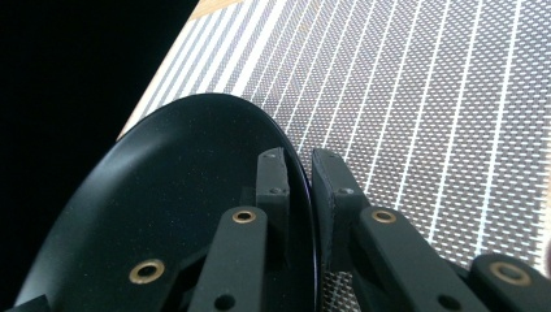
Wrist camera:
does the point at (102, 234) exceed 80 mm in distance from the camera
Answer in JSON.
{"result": true}
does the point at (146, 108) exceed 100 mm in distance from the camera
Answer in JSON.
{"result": true}
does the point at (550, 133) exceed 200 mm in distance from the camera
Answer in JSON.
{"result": false}
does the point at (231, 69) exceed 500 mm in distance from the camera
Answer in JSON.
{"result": false}
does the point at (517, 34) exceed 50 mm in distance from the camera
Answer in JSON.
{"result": true}
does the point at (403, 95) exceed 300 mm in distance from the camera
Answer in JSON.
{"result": false}
